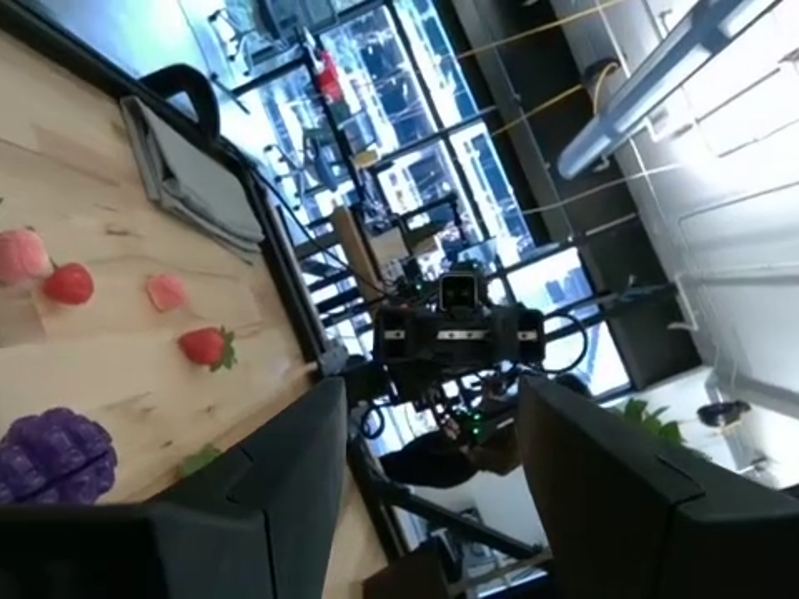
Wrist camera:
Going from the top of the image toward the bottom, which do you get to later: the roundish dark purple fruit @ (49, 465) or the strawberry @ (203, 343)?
the roundish dark purple fruit
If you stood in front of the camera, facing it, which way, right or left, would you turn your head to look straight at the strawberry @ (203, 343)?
right
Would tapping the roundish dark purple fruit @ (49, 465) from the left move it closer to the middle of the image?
yes
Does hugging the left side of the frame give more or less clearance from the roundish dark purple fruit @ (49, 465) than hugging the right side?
less
